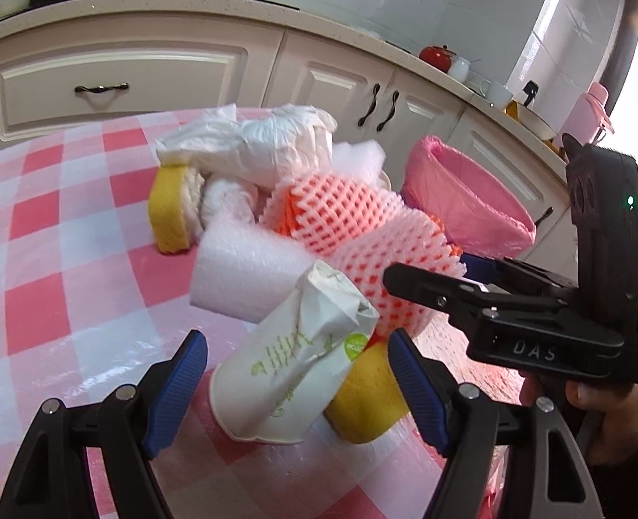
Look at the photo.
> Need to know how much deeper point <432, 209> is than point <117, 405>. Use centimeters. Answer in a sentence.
Point <432, 209> is farther by 32.1 centimeters.
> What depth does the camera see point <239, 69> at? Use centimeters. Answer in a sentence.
It's 49.5 centimeters away.
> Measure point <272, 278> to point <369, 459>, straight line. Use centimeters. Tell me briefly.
13.4 centimeters
